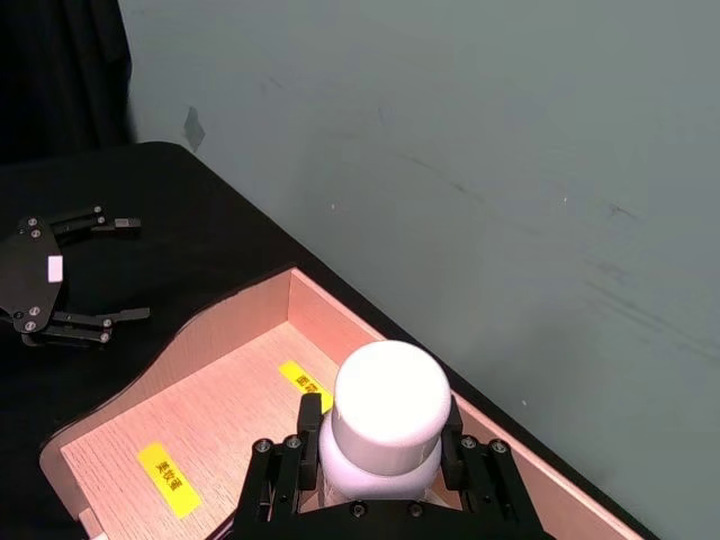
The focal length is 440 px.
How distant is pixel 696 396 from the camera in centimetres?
30.5

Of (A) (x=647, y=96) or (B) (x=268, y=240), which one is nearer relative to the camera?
(A) (x=647, y=96)

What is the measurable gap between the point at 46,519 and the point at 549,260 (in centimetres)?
40.7

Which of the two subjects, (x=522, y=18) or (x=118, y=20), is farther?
(x=118, y=20)

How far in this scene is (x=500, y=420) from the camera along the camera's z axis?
426 millimetres

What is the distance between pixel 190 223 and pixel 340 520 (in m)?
0.550

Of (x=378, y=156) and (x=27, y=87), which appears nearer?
(x=378, y=156)

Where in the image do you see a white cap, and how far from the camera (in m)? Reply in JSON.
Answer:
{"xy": [390, 405], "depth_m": 0.121}

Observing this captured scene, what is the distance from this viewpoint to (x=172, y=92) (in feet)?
2.362

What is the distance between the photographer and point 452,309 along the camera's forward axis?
444 mm

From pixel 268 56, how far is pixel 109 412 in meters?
0.415

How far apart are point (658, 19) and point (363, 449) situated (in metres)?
0.283

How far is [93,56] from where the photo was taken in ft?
2.510

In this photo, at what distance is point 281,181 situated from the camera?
58.5 centimetres

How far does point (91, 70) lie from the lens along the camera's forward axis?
77.5 cm

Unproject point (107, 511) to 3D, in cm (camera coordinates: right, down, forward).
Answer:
(-13.4, 12.9, 23.5)

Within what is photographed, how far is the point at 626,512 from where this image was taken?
14.45 inches

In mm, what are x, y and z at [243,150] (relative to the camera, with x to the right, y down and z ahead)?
(-161, -170, 625)
